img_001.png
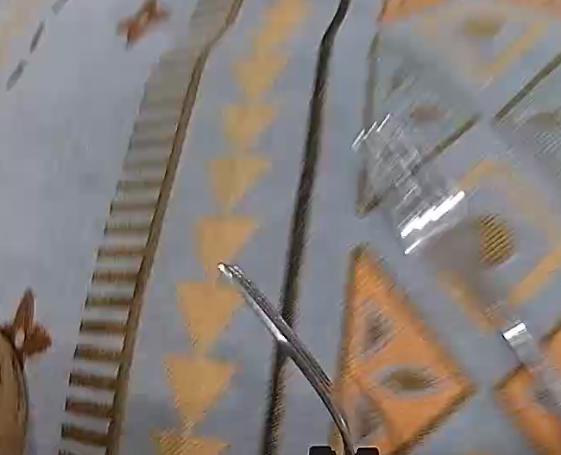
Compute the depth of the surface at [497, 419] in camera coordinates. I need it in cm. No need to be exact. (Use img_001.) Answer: 14 cm
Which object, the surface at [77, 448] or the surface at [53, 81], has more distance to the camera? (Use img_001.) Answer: The surface at [53, 81]
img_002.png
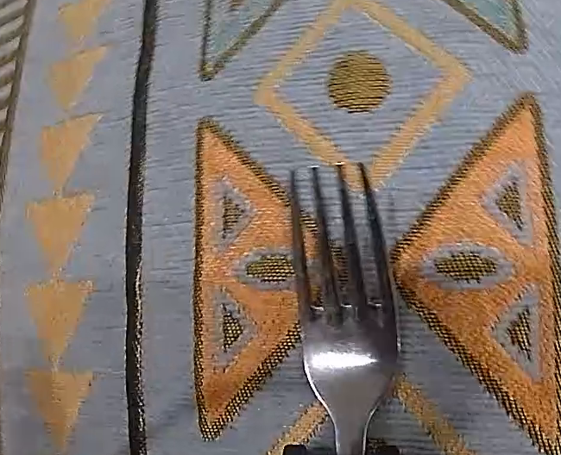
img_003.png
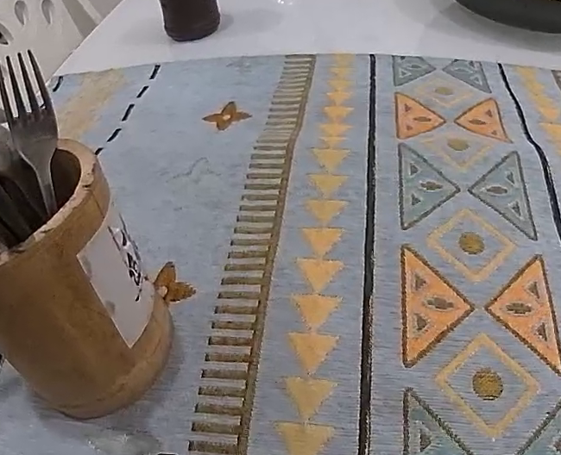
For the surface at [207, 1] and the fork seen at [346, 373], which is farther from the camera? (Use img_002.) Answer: The surface at [207, 1]
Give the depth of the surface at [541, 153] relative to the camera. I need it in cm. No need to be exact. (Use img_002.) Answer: 12 cm
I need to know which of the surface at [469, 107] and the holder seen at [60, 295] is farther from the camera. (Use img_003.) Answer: The surface at [469, 107]
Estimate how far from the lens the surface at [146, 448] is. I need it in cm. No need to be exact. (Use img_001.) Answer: 17 cm
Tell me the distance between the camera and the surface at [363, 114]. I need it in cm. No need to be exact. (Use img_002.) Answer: 14 cm
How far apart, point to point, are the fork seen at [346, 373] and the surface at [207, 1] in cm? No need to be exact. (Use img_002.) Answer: 13 cm
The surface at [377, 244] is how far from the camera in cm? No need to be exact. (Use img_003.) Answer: 33 cm
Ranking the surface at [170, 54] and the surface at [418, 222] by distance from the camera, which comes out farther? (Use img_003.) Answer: The surface at [170, 54]
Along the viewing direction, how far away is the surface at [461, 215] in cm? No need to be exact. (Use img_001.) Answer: 17 cm
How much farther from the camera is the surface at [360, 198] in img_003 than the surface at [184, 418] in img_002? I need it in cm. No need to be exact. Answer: 22 cm
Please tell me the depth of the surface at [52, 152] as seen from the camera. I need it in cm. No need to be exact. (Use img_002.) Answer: 18 cm
